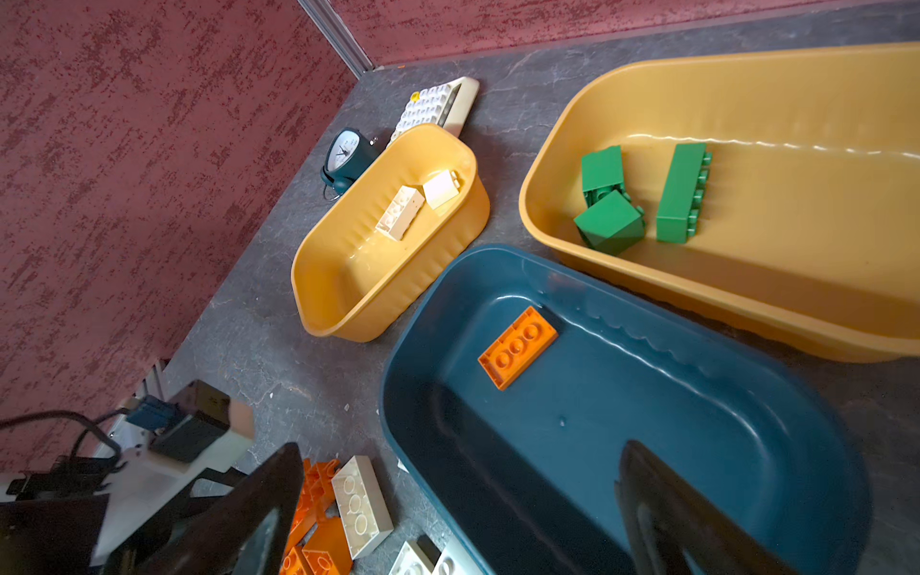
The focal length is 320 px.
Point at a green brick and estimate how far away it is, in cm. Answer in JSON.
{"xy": [688, 174], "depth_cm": 23.4}
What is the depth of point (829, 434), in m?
0.136
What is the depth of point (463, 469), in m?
0.247
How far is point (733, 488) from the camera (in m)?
0.182
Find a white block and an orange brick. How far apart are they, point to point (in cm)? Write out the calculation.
White block: pixel (359, 498), depth ≈ 27.7 cm
Orange brick: pixel (525, 340), depth ≈ 26.9 cm
Difference in the image plane ≈ 19.0 cm
Depth difference = 27.7 - 26.9 = 0.8 cm
Distance = sqrt(difference in the image plane^2 + depth difference^2) = sqrt(19.0^2 + 0.8^2) = 19.0 cm
